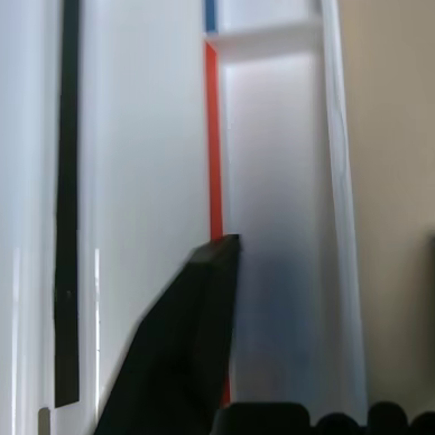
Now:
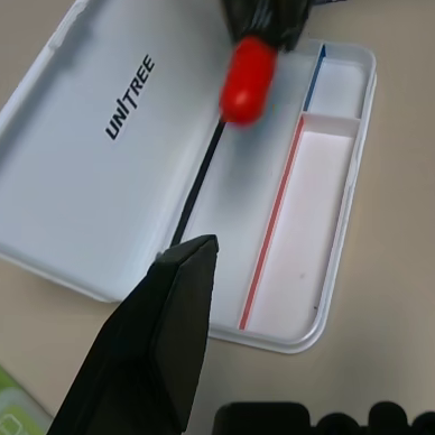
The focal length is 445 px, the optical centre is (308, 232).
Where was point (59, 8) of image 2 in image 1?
out of view
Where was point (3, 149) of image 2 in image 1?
out of view
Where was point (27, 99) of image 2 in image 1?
out of view
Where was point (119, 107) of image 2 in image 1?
out of view
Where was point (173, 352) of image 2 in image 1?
on the gripper
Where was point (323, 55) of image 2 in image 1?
out of view
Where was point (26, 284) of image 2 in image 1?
out of view
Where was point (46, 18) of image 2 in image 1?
out of view
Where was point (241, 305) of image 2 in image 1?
out of view
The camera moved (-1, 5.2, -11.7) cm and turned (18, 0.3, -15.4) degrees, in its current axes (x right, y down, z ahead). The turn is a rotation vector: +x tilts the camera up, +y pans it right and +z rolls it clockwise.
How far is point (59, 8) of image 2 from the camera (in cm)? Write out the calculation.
Match in image 1: out of view, so can't triangulate
Estimated depth ≈ 31.9 cm
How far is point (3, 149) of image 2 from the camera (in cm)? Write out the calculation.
Match in image 1: out of view, so can't triangulate
Estimated depth ≈ 16.3 cm
